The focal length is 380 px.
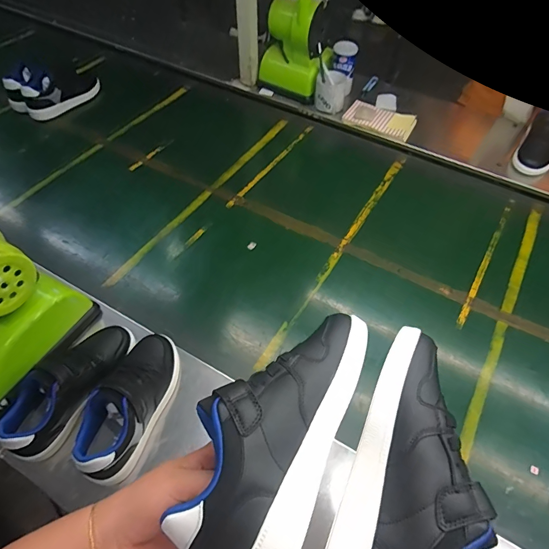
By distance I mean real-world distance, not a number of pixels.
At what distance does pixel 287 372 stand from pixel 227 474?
3.48 inches

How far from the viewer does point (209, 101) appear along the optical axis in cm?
111.9

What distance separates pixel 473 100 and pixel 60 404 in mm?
1284

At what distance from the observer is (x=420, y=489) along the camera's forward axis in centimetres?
24.8

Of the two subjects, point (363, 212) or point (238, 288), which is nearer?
point (238, 288)

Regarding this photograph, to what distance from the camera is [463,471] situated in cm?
25.6

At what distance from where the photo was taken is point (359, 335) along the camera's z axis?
32.9 cm

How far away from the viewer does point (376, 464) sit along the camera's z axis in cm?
26.6

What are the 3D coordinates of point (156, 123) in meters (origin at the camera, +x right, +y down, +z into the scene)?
(-0.324, -0.414, 1.075)

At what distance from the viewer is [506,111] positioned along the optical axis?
1070mm

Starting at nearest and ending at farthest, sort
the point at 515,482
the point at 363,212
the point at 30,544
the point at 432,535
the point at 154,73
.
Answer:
the point at 432,535, the point at 30,544, the point at 515,482, the point at 363,212, the point at 154,73

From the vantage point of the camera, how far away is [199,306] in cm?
76.7

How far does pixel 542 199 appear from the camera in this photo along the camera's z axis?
0.921 m

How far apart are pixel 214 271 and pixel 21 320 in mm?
339

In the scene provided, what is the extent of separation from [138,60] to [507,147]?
45.76 inches

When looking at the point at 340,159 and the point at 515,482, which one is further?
the point at 340,159

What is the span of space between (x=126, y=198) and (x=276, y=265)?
0.384 metres

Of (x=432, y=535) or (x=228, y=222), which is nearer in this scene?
(x=432, y=535)

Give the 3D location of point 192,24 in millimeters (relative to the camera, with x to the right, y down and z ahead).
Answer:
(-402, -1228, 1932)

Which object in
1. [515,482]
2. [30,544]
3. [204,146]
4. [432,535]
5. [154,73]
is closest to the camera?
[432,535]

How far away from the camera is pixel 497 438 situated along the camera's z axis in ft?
1.923

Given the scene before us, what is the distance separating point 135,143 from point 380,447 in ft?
3.240

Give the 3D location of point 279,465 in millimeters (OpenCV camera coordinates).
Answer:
(4, 134, 259)
